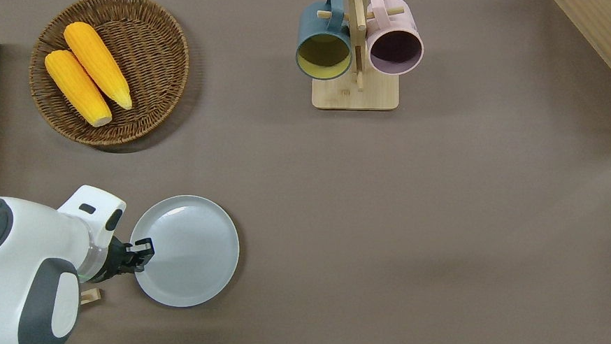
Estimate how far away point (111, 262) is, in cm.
67.7
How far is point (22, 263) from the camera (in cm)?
50.1
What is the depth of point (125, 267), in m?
0.735
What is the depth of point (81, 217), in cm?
63.3
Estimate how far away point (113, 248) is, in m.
0.682
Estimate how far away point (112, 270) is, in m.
0.684
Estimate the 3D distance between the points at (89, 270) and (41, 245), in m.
0.113
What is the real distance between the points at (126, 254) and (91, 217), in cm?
10.3
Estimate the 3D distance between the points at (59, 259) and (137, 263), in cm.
25.2
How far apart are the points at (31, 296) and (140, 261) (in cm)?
26.9
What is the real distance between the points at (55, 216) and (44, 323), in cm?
12.0
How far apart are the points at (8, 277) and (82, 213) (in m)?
0.154
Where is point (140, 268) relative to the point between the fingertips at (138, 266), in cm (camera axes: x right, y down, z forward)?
0.9, 0.0, -1.5
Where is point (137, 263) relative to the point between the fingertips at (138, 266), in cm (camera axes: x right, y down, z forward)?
1.7, -1.3, -4.0
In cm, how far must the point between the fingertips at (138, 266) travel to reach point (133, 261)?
5.3
